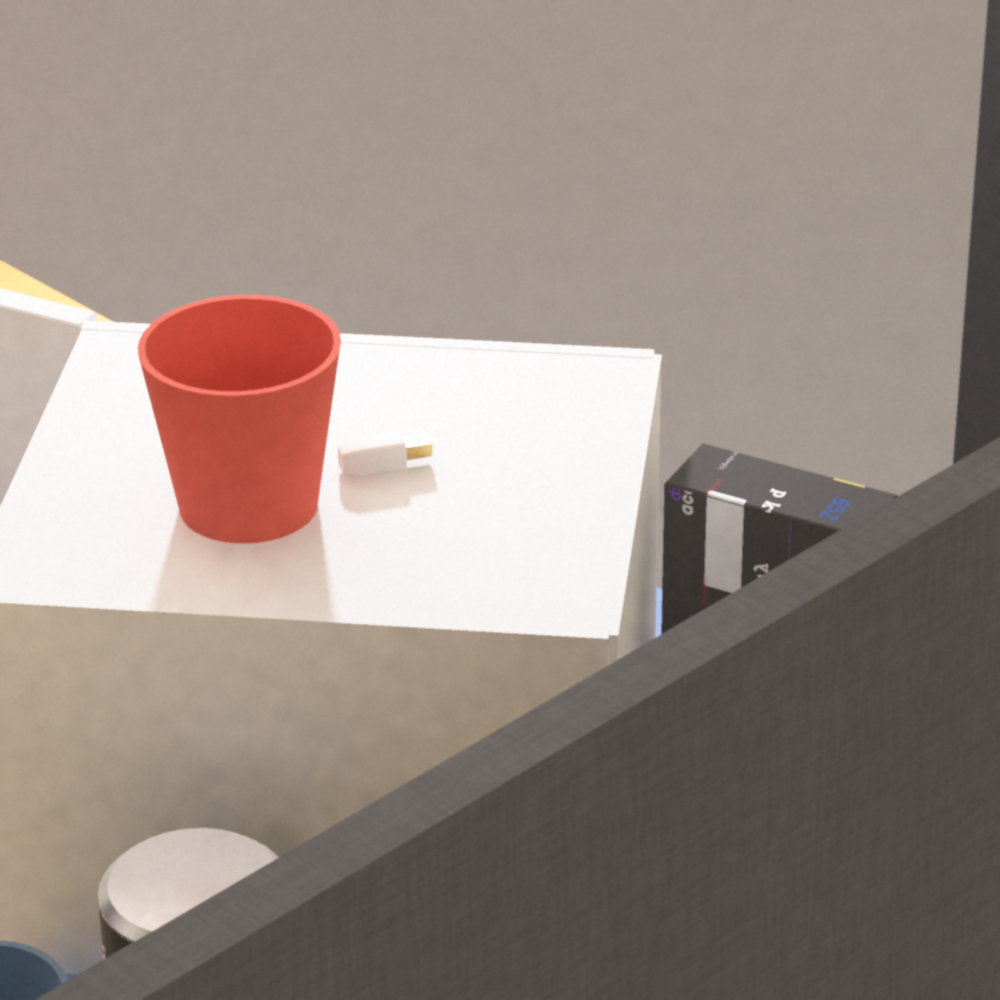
Input: Give the depth of the point at (473, 334) relative to the camera. A rough figure will do.
Output: Approximately 12 feet
Input: The point at (84, 958) is how far from the camera? A rough figure will do.
Output: Approximately 5 feet
Input: Between the cup located at (243, 437) and the point at (583, 288), which is further from where the shot was taken?
Output: The point at (583, 288)
Input: Length of the straight line joining the point at (630, 626) and the point at (473, 334)? A rough figure will do.
Output: Approximately 8 feet
Input: Quick one: depth of the point at (646, 561)? A rough figure will do.
Output: Approximately 5 feet
Input: How far does the camera sit from the point at (279, 471)? A rough figure will do.
Output: Approximately 4 feet
Input: How far from the camera would you say the point at (18, 993) is? A rough figure will do.
Output: Approximately 4 feet
